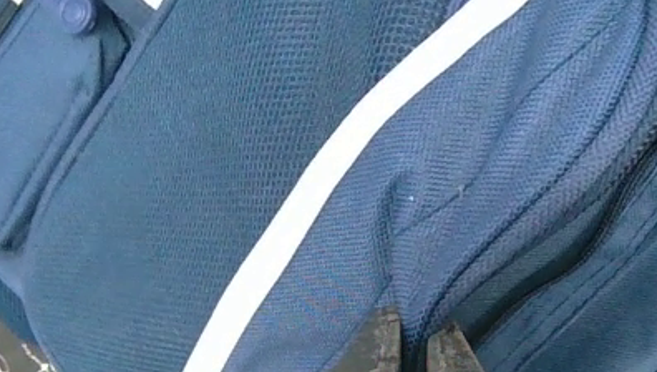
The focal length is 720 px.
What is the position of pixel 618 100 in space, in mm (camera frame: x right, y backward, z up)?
(54, -129, 16)

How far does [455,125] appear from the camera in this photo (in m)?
0.143

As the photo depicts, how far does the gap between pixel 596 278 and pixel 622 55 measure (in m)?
0.050

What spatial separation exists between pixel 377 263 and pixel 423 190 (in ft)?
0.061

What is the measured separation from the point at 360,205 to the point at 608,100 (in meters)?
0.053

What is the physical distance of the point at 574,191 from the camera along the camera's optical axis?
0.130 metres

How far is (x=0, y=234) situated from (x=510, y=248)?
0.199 meters

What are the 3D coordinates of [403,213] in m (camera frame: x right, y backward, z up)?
(0.016, -0.146, -0.006)

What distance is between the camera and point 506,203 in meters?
0.135

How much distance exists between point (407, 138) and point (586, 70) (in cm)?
3.7

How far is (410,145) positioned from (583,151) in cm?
3.5

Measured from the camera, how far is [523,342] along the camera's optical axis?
0.155 meters

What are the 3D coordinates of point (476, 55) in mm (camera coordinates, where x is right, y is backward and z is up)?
(30, -143, 26)

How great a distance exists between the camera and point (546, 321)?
15.3 centimetres

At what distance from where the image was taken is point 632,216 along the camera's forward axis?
0.149 metres

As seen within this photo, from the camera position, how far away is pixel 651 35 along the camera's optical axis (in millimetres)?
128

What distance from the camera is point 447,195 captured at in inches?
5.57

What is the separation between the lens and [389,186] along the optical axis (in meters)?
0.147
